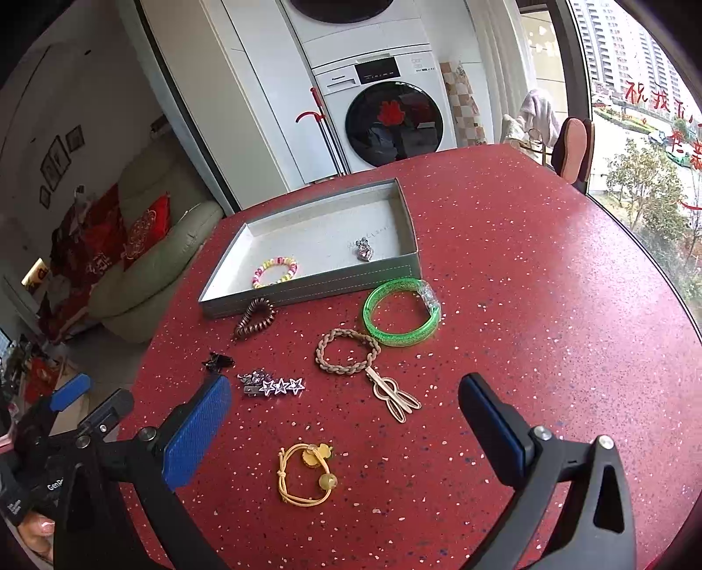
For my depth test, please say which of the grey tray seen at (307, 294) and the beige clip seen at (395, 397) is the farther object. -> The grey tray.
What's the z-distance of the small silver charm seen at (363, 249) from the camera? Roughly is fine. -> 330 mm.
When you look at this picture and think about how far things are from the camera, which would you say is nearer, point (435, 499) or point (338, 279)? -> Point (435, 499).
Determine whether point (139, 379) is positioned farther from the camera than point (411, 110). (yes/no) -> No.
